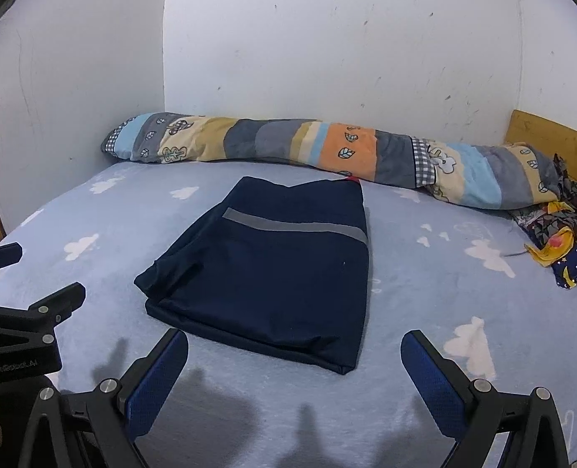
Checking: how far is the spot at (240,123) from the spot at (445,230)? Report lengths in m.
0.716m
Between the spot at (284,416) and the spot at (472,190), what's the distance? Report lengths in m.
0.779m
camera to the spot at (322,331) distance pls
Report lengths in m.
0.270m
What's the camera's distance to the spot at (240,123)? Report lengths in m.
0.833m
